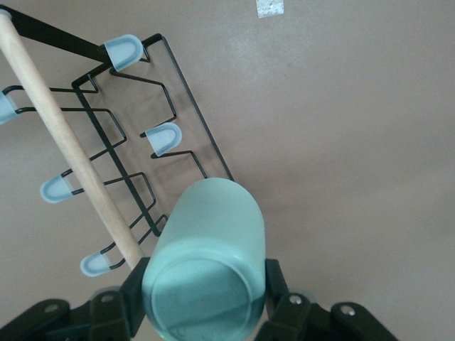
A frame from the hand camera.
Tell me how wide the capped prong at (x=161, y=137) is. I need it in centimetres. The span of the capped prong at (x=161, y=137) from edge to edge is 2.5 cm.
Tell me which of the cup at (x=205, y=256) and the capped prong at (x=161, y=137) is more distant from the lens. Between the cup at (x=205, y=256) and the capped prong at (x=161, y=137), the more distant from the lens is the capped prong.
Camera distance of the rod at (x=67, y=142)? I need it in centimetres. The distance from the camera to the rod at (x=67, y=142) is 18.4 cm.
